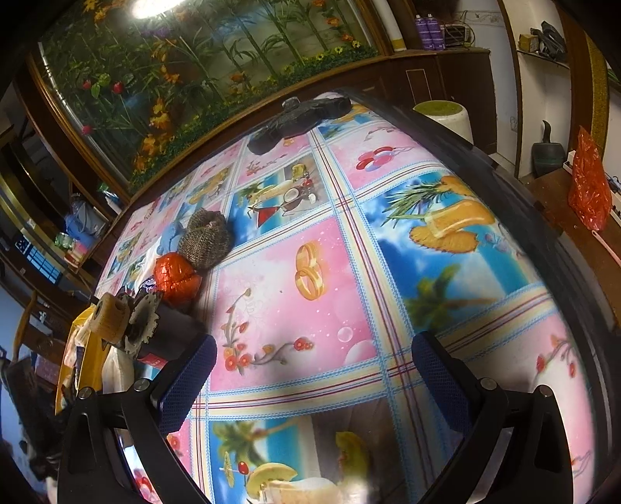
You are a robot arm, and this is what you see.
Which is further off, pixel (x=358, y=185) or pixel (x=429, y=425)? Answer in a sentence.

Of the pair pixel (x=358, y=185) and pixel (x=429, y=425), the one farther out is pixel (x=358, y=185).

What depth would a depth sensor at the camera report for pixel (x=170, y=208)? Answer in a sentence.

Along the camera's viewing axis, pixel (x=170, y=208) is 45.1 centimeters out.

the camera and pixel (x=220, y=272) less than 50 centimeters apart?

Yep.

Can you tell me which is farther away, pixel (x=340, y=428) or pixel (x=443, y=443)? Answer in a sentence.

Between pixel (x=340, y=428) and pixel (x=443, y=443), the more distant from the lens is pixel (x=340, y=428).

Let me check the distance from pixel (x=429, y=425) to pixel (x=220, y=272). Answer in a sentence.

distance from pixel (x=429, y=425) to pixel (x=220, y=272) is roughly 21.7 centimeters

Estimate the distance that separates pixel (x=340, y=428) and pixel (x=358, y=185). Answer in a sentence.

The actual distance between pixel (x=340, y=428) and pixel (x=358, y=185) is close to 19.4 centimeters.

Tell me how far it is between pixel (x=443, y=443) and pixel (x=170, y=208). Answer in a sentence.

Between pixel (x=443, y=443) and pixel (x=170, y=208), the distance is 57.3 centimeters.

